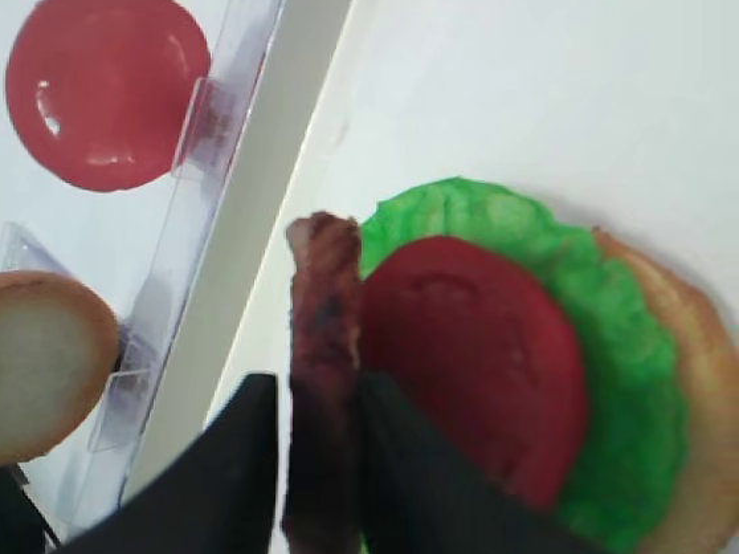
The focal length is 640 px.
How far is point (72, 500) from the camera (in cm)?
36.2
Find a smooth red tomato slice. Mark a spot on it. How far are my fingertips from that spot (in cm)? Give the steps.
Where the fingertips would meet: pixel (316, 415), depth ≈ 12.2 cm
Smooth red tomato slice: pixel (461, 324), depth ≈ 16.6 cm
Ahead = object depth - fingertip depth = 16.6 - 12.2 = 4.4 cm
Right of the fingertips ≈ 3.7 cm
Down from the fingertips ≈ -1.5 cm
Total distance = √(ahead² + right² + down²) = √(4.4² + 3.7² + (-1.5)²) = 5.9 cm
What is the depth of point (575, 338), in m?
0.15
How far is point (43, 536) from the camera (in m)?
0.41
